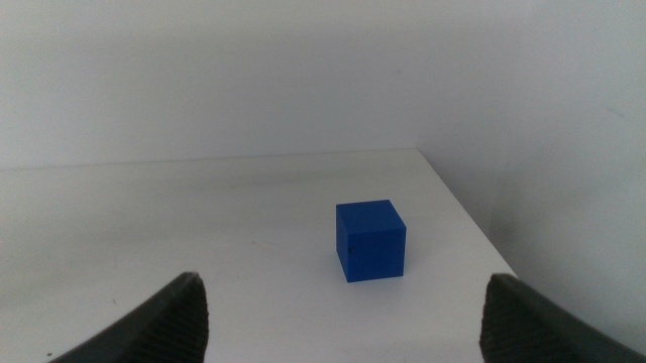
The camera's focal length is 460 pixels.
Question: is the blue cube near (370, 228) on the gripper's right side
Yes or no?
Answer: Yes.

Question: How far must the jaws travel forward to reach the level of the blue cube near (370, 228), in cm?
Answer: 24.6

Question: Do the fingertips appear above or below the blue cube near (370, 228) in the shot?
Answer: Below.

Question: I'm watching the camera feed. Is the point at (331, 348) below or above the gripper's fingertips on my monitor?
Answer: Below.

